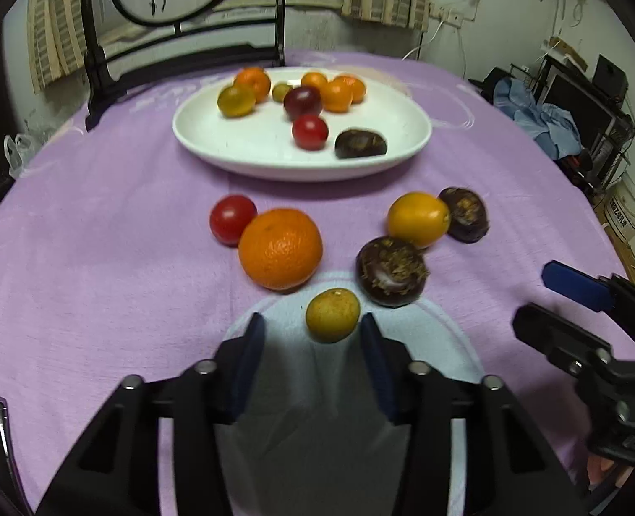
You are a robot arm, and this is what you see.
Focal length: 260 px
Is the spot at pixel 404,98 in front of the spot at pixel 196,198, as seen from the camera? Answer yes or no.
No.
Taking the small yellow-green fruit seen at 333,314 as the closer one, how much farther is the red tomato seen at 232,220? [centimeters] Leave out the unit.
2.5
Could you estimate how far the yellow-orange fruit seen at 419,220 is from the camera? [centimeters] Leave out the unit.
14.3
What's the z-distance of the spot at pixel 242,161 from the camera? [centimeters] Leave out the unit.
15.0
